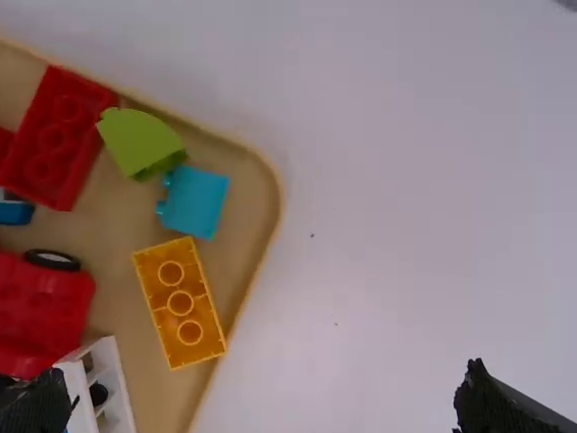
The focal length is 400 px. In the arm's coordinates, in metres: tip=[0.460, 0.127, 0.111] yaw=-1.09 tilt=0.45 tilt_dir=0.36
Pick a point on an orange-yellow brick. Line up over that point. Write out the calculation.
Orange-yellow brick: at (197, 304)
Going straight down, the gripper lands at: (247, 308)
Error right in the picture ≈ -0.026 m
Error up in the picture ≈ 0.004 m
Picture right, in the arm's axes = (cos(yaw), sin(yaw)) = (cos(-1.09), sin(-1.09)) = (0.462, -0.887)
Picture up, in the arm's axes = (-sin(yaw), cos(yaw)) = (0.887, 0.462)
Move = error right × picture right + error up × picture up = -0.026 × (0.462, -0.887) + 0.004 × (0.887, 0.462) = (-0.008, 0.025) m
New position = tip + move = (0.460, 0.127) + (-0.008, 0.025) = (0.452, 0.152) m
Distance to move = √((-0.008)² + 0.025²) = 0.026 m
Lined up to begin with (within 0.02 m)? 0.026 ≥ 0.02, so no
